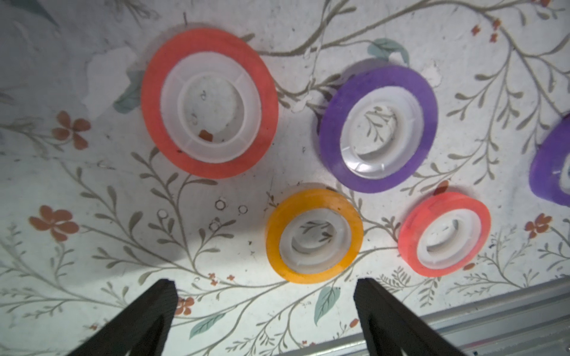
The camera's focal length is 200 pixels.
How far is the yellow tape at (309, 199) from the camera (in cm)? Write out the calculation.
Real size ≈ 5.4 cm
Opposite edges: (270, 264), (354, 208)
Size in the image = √((354 − 270)² + (264 − 208)²) = 101 px
Depth = focal length × real size ÷ size in the image = 200 × 5.4 ÷ 101 = 10.7 cm
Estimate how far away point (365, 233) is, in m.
0.118
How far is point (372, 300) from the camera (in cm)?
8.4
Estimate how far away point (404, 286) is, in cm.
13.6
